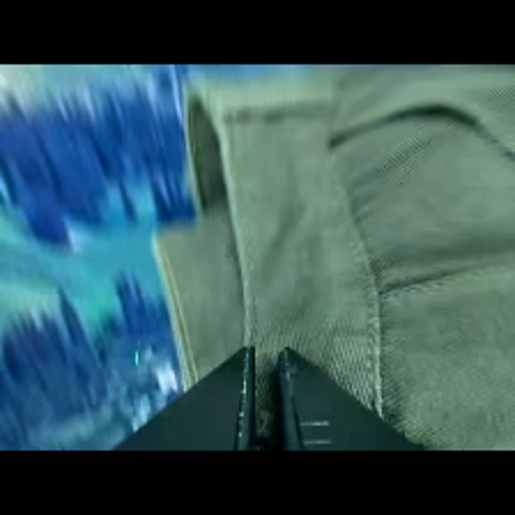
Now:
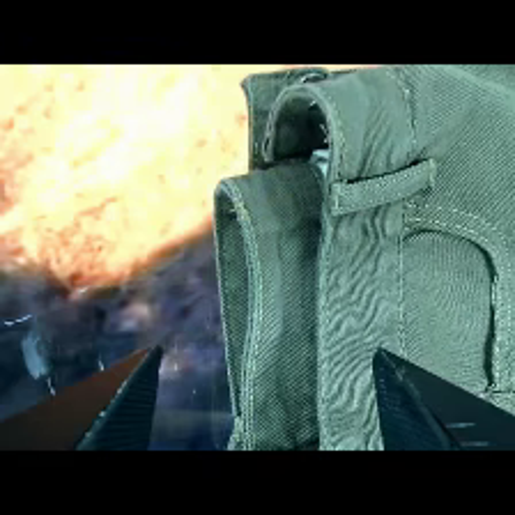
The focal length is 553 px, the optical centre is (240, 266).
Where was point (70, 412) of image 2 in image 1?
on the gripper
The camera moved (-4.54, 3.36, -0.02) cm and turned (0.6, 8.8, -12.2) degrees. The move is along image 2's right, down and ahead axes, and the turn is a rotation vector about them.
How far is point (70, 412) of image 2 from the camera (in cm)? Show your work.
In image 1: it moves with the camera, so can't triangulate
Depth ~ 8.3 cm
